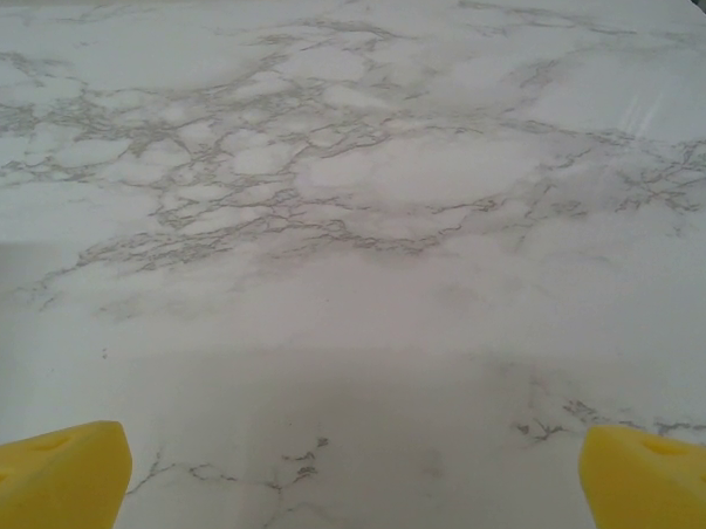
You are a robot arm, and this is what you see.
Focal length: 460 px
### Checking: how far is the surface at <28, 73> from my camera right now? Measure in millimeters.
301 mm

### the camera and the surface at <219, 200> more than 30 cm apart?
no

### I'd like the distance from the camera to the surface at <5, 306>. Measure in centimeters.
18.7 cm

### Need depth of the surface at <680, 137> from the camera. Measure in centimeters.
24.6 cm

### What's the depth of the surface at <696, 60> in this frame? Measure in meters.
0.294 m

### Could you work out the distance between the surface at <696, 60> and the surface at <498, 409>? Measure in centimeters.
28.3 cm

